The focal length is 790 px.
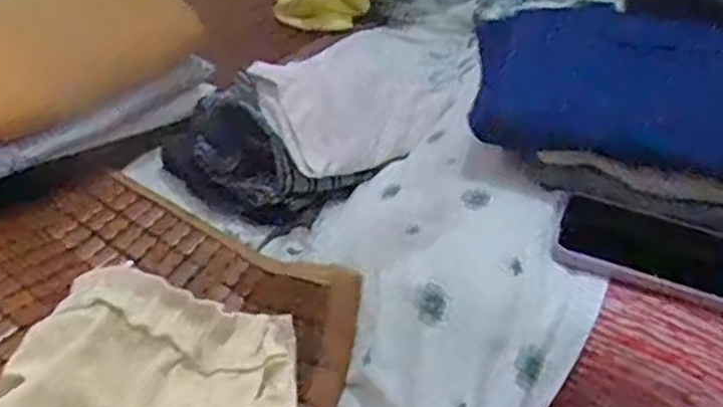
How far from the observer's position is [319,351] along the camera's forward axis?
0.57 metres

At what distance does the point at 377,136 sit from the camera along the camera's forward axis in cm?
69.7

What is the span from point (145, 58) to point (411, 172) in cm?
27.2

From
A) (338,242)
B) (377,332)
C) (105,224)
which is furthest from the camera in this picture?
(105,224)

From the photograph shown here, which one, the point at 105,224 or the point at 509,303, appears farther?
the point at 105,224

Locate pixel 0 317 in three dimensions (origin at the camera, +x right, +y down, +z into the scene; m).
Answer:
(-0.267, 0.084, 0.584)

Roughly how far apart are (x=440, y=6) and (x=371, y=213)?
49.0 centimetres

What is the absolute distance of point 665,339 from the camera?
50.3 centimetres

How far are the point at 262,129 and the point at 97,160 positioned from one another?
176 millimetres

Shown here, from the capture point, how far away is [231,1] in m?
1.22

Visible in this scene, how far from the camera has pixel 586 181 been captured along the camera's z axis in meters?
0.58

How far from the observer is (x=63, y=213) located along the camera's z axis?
696mm

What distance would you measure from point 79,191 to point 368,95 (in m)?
0.28

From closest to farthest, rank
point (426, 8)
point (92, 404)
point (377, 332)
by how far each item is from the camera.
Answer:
point (92, 404) < point (377, 332) < point (426, 8)

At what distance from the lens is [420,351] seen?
525mm

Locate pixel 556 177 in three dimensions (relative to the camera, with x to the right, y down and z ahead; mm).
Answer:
(145, -20, 591)

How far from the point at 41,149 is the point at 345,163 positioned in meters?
0.26

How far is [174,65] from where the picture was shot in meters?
0.74

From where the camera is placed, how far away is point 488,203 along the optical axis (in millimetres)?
572

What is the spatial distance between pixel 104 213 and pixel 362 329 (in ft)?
0.93

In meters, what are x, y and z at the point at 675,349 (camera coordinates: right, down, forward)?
(0.192, 0.089, 0.497)

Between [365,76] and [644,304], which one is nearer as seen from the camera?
[644,304]

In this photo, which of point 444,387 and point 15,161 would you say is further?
point 15,161
